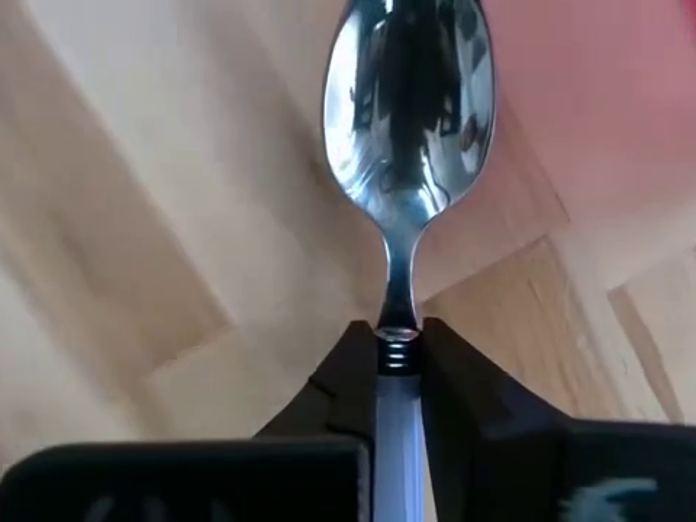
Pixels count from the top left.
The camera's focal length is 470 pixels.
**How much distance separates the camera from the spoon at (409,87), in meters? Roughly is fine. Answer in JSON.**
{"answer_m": 0.10}

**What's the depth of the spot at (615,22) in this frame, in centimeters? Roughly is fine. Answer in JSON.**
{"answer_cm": 11}

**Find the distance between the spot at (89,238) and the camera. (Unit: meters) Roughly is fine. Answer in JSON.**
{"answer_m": 0.12}

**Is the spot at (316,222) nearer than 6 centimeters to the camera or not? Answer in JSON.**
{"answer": false}

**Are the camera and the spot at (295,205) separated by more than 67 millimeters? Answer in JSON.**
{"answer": true}

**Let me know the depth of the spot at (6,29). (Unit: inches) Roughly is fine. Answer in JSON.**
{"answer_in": 4}

